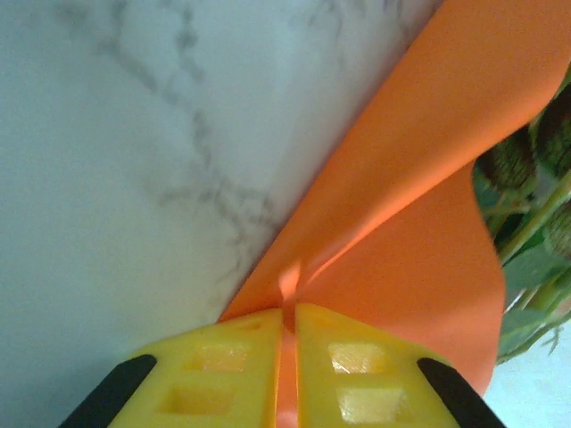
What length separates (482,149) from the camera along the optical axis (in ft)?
0.30

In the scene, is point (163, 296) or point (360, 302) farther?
point (360, 302)

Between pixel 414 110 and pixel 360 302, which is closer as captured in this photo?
pixel 414 110

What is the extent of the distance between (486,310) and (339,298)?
0.212 ft

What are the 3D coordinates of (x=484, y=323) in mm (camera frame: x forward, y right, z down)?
(126, 73, 40)

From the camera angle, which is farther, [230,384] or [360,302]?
[360,302]

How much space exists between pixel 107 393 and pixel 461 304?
109 mm

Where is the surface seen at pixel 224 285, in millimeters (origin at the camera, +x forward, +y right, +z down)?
(72, -12, 15)

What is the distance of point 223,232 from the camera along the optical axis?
65 mm

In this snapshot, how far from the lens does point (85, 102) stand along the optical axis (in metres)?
0.04

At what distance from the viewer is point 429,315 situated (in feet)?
0.38

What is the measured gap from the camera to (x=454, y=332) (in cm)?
12.3

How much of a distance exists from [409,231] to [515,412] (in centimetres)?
69.7

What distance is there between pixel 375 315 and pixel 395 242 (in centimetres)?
2.3

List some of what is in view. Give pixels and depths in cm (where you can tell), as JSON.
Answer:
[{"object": "flowers", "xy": [534, 227]}, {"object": "paper", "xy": [419, 160], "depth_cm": 8.3}]

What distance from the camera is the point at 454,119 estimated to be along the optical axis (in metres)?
0.08

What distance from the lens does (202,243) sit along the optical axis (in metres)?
0.06

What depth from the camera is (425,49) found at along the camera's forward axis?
0.07 meters
